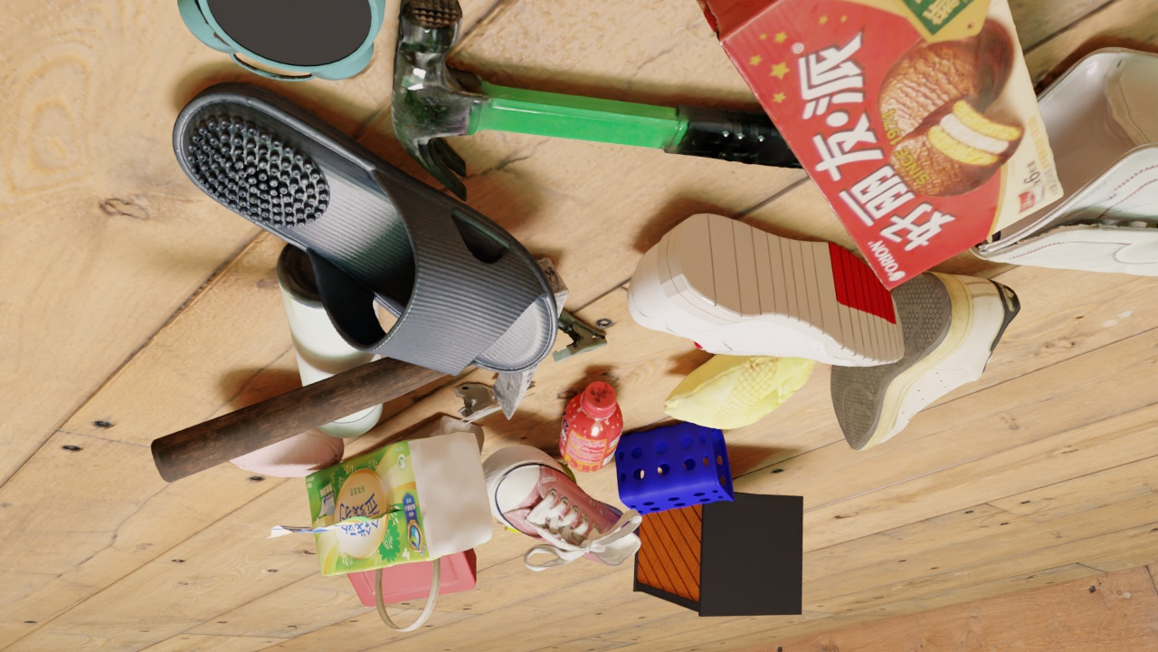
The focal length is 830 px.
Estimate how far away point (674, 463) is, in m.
0.900
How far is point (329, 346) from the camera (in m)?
0.613
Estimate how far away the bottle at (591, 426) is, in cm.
83.6
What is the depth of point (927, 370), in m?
0.714
